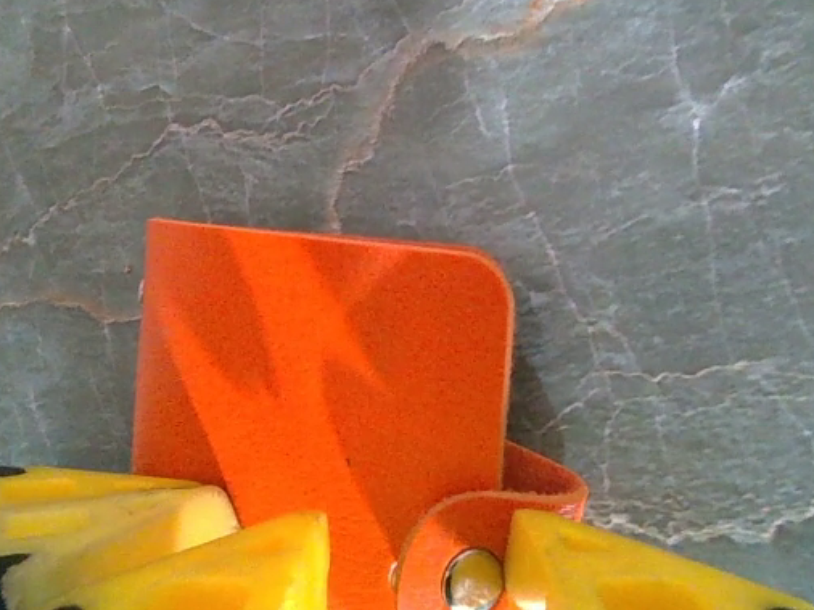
If the end effector should aim straight at the card holder @ (320, 383), what in-plane move is needed, in cm? Answer in JSON. Positive means right and up. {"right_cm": -1.6, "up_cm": 1.8}
How far forward, along the gripper's axis, is the card holder @ (320, 383) from the tips of the jaws, in cm? Answer in JSON. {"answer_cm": 1.5}
